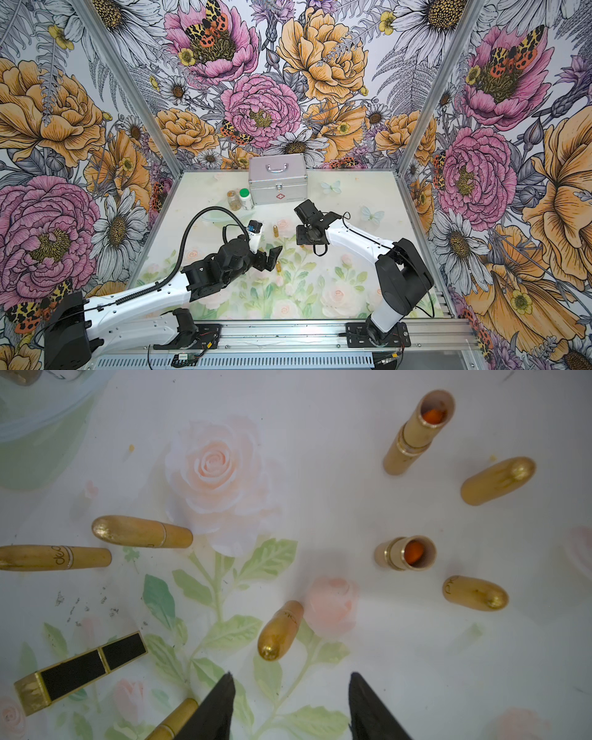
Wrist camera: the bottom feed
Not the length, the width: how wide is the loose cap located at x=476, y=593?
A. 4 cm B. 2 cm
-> B
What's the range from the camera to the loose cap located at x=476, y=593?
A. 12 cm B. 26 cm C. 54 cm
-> A
